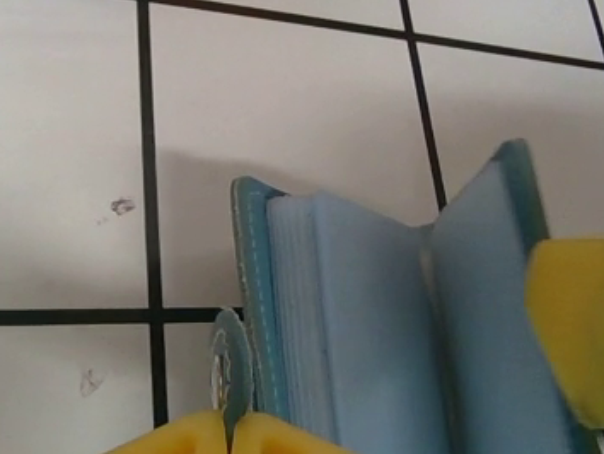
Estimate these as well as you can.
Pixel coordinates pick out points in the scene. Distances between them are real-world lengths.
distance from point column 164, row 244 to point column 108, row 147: 3.2 cm
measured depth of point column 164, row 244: 18.3 cm
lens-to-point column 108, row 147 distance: 18.4 cm
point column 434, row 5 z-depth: 25.9 cm
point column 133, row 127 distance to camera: 18.9 cm
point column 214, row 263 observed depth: 18.8 cm
